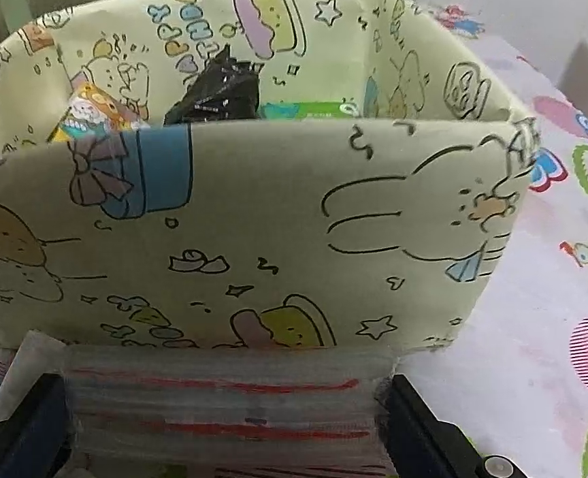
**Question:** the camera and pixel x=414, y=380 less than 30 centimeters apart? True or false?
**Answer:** true

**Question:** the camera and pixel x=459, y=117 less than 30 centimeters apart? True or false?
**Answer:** true

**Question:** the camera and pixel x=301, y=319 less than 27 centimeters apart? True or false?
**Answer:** true

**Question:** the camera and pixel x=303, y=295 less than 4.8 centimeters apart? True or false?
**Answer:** false

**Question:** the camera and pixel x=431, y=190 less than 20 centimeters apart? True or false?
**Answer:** true

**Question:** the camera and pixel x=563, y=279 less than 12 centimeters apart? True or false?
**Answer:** false

